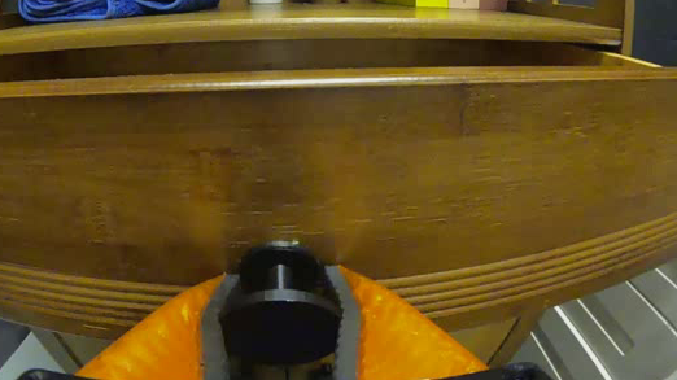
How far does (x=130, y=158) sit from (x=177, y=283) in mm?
60

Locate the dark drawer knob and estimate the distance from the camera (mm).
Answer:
(280, 304), 110 mm

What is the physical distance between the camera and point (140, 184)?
0.418 feet

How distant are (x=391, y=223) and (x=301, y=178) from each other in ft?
0.125

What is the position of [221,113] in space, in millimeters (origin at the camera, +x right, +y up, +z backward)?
(-34, 25, -118)

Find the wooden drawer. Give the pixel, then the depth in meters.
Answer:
(273, 170), 0.131 meters

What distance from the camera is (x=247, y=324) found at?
0.111 meters

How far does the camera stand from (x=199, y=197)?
0.133 m

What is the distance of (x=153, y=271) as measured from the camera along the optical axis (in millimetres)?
147

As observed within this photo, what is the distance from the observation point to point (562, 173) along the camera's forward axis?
5.98 inches

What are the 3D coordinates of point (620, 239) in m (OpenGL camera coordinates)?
(0.145, -0.037, -0.184)

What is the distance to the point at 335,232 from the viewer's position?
0.147 m

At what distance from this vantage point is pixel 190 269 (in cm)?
14.8

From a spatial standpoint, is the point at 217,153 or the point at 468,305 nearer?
the point at 217,153

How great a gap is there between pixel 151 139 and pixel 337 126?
57mm

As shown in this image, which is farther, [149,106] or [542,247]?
[542,247]

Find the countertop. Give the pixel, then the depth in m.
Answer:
[273, 29], 0.230 m

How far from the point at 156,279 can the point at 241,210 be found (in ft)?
0.165

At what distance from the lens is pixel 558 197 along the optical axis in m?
0.158
